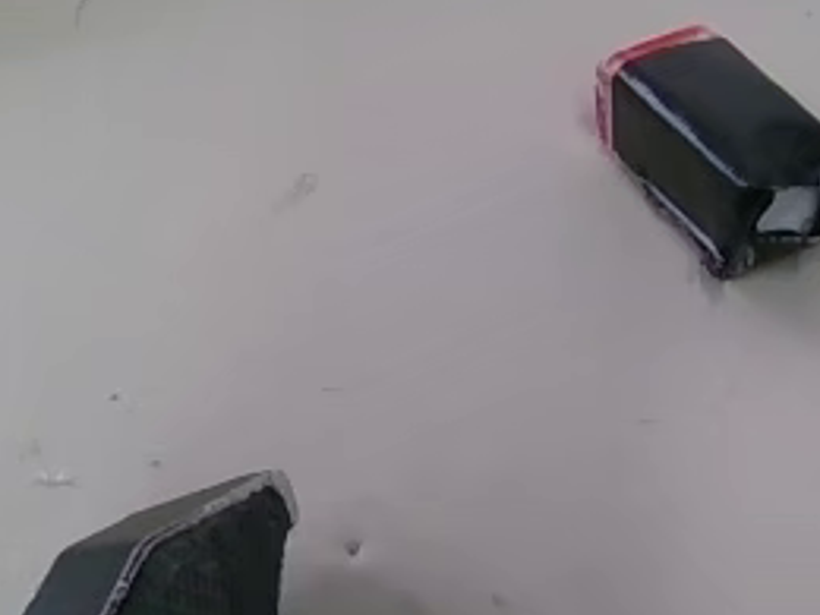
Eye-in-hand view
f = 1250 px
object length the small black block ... 0.03 m
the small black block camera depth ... 0.12 m
